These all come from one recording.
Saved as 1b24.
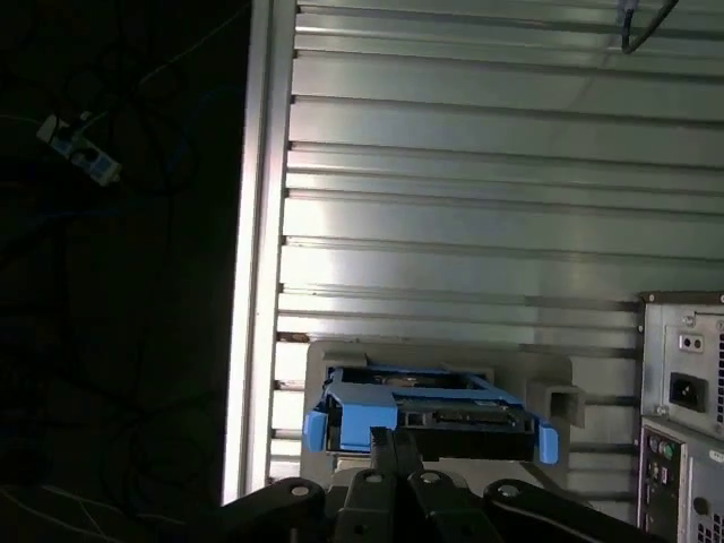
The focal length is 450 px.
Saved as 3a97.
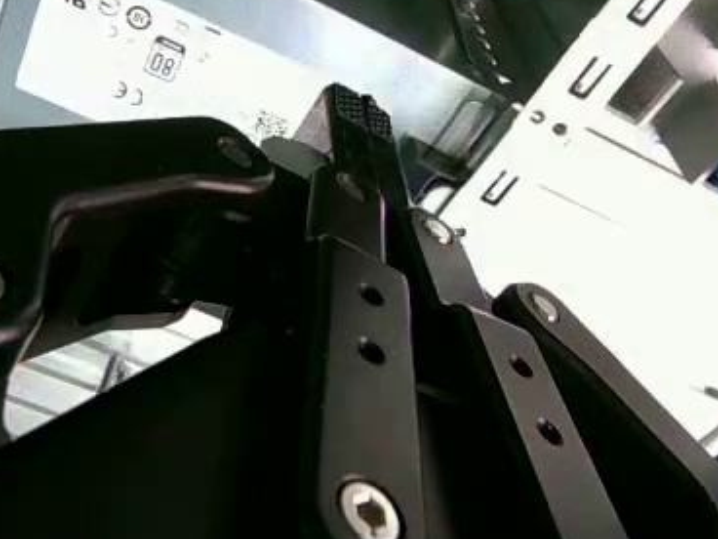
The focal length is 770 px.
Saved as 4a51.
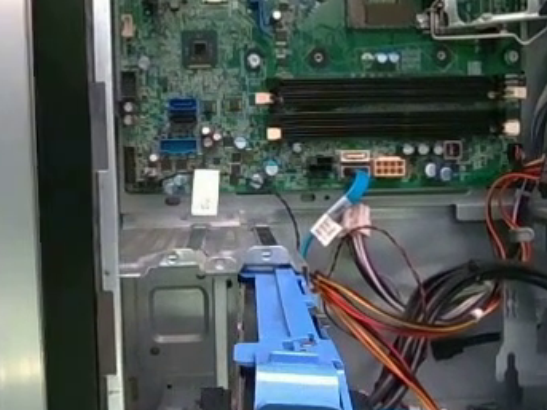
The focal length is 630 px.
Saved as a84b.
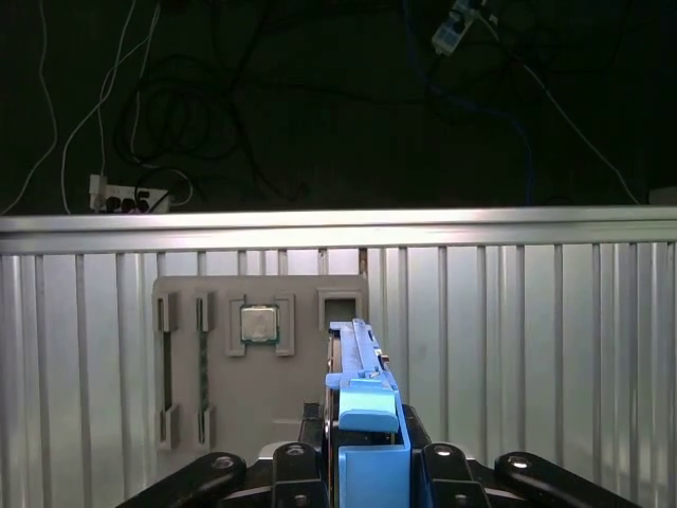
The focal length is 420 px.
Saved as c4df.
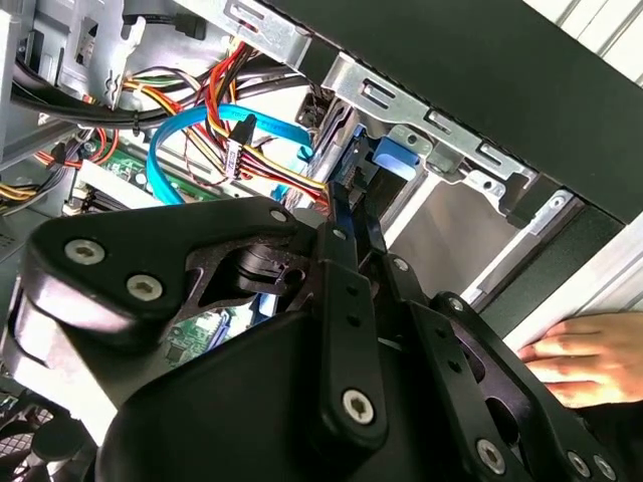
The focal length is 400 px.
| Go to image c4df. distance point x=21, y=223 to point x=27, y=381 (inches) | 12.1 |
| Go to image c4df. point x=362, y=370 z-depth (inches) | 2.8 |
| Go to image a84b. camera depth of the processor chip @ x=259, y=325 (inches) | 15.5 |
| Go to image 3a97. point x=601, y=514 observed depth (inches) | 3.1 |
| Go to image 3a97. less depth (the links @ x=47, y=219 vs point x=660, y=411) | links @ x=47, y=219 |
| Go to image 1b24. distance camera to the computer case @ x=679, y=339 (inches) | 13.5 |
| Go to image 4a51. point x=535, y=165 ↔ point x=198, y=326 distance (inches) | 8.9 |
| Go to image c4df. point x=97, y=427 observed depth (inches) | 2.6 |
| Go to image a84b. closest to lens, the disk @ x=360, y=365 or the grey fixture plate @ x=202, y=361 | disk |
